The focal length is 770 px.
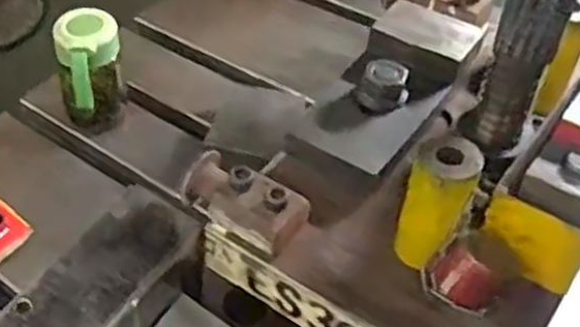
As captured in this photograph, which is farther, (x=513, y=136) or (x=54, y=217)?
(x=54, y=217)

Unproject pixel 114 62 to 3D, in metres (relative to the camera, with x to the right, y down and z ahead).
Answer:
(-0.185, -0.106, 0.791)

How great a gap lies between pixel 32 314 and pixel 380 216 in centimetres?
26.5

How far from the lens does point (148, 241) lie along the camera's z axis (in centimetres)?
57.5

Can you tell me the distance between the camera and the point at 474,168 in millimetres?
512

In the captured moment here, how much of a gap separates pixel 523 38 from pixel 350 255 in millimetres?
184

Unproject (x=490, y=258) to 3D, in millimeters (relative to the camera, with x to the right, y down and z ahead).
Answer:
(131, 63, 559)

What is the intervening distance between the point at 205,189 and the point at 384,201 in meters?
0.14

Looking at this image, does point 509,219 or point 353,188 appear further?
point 353,188

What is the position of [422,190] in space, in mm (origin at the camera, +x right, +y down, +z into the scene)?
(83, 17, 530)

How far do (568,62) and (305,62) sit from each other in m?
0.45

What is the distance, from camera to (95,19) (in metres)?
0.77

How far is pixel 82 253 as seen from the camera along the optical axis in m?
0.56

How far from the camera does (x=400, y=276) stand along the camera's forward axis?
562mm

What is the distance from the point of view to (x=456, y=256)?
53.8 centimetres

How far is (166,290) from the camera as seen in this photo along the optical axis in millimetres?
589

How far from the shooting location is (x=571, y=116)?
1.796ft

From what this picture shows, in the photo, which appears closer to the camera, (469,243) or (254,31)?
(469,243)

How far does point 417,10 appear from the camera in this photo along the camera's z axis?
2.297 feet

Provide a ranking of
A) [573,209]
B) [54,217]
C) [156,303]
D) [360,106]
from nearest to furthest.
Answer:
[573,209]
[156,303]
[360,106]
[54,217]

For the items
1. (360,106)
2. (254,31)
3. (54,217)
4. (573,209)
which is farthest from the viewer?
(254,31)

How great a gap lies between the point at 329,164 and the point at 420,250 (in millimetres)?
102

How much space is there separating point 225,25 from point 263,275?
0.51 metres
